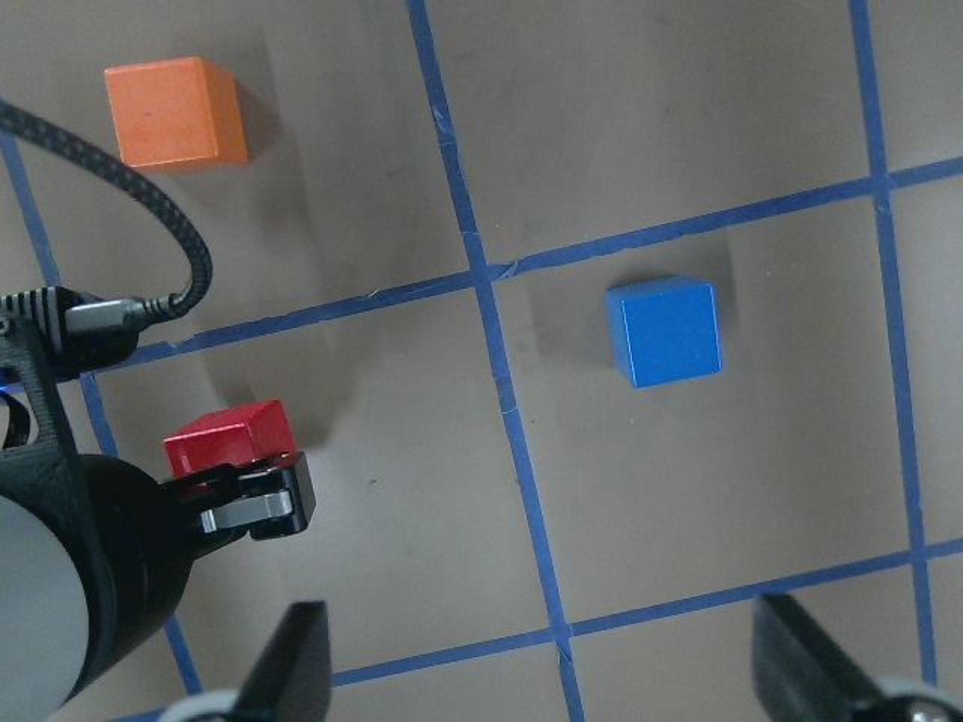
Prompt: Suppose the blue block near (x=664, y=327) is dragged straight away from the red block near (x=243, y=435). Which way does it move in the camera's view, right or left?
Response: right

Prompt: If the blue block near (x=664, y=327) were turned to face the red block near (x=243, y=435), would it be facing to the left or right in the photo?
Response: left

